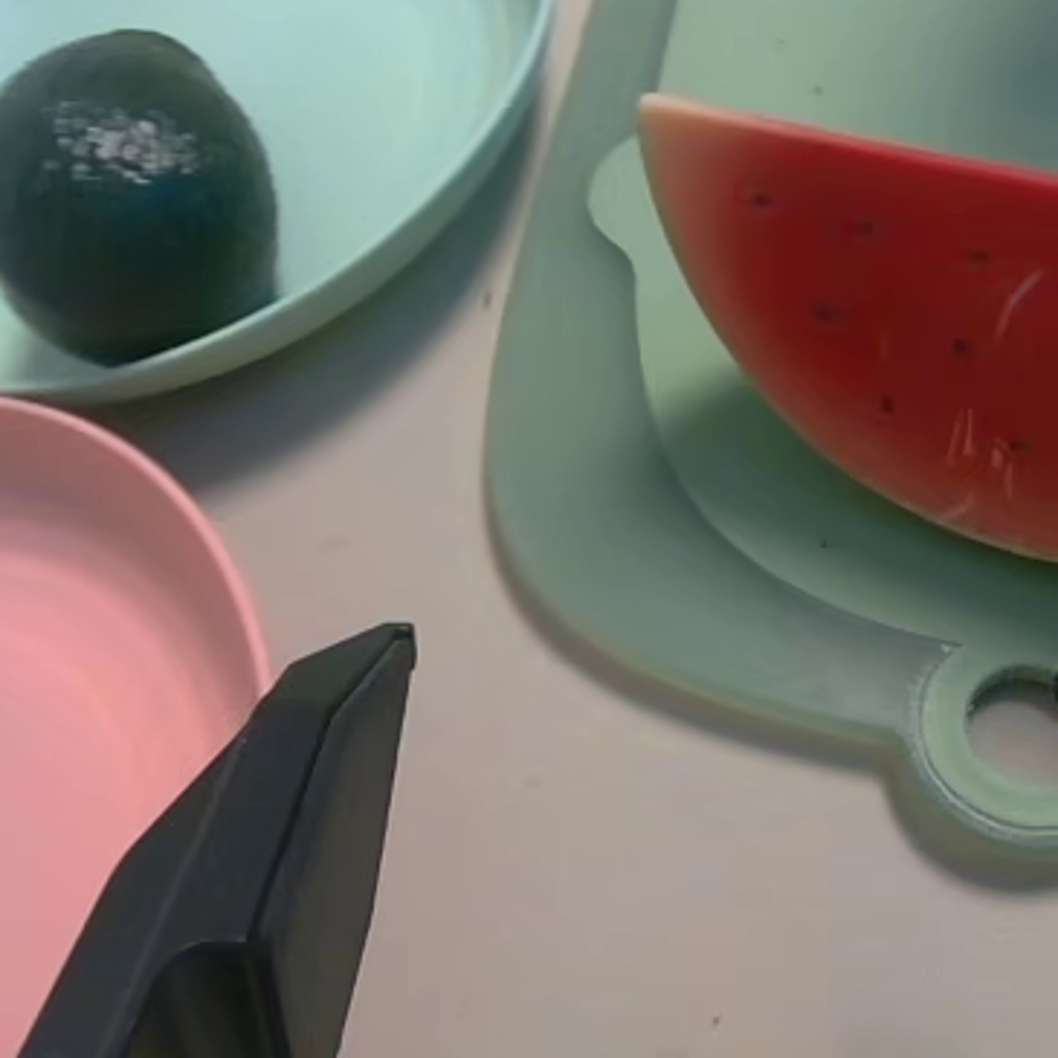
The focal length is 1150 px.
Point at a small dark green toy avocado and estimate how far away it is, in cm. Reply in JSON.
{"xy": [123, 184], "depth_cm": 21.4}
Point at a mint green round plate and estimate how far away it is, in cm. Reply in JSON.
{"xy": [381, 44], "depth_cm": 27.7}
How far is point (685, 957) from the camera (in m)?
0.176
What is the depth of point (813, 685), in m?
0.187
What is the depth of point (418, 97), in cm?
26.5
